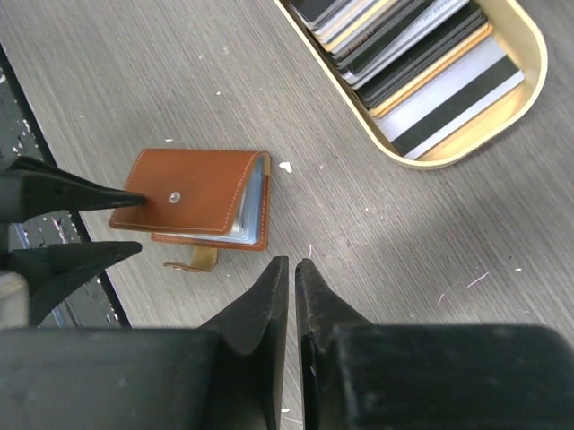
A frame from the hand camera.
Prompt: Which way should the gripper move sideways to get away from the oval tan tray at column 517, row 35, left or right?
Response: left

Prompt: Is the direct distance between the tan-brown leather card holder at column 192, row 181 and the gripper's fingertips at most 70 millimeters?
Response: no

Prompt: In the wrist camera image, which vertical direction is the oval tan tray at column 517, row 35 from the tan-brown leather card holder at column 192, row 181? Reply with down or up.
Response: up

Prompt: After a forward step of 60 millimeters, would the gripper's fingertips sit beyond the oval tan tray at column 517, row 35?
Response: no

